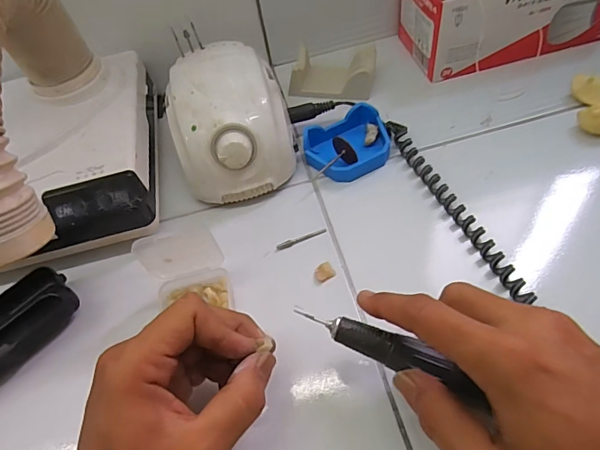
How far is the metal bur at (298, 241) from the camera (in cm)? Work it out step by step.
Endpoints: (275, 249), (325, 228)
True size ≈ 4.5 cm
Size in pixels = √((325 − 275)² + (249 − 228)²) = 54 px
Focal length ≈ 420 px
Depth = focal length × true size ÷ size in pixels = 420 × 4.5 ÷ 54 = 35.0 cm
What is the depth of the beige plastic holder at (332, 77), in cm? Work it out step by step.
Endpoints: (291, 70), (374, 74)
True size ≈ 9.0 cm
Size in pixels = √((374 − 291)² + (74 − 70)²) = 83 px
Depth = focal length × true size ÷ size in pixels = 420 × 9.0 ÷ 83 = 45.5 cm
